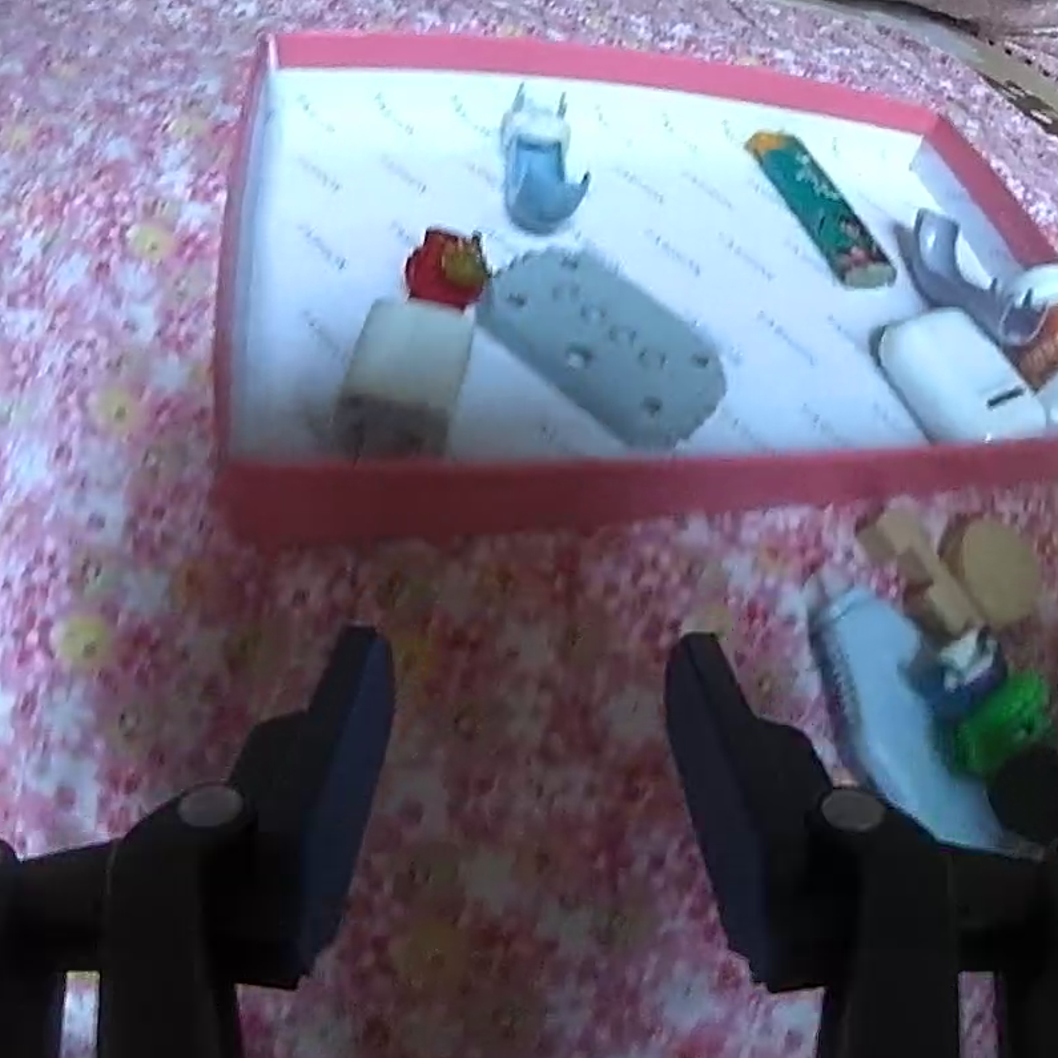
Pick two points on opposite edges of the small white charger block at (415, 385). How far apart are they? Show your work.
True span: about 2.4 cm
Edge pixels: (349, 366), (457, 397)
Apparent span = sqrt((457 - 349)^2 + (397 - 366)^2) = 112 px
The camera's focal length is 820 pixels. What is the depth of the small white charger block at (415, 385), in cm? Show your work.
Distance = focal length * true span / apparent span = 820 * 2.4 / 112 = 17.6 cm
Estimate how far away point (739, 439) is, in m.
0.210
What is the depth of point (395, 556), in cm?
17.4
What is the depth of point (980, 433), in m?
0.206
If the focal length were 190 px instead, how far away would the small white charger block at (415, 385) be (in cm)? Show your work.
Distance = focal length * true span / apparent span = 190 * 2.4 / 112 = 4.1 cm
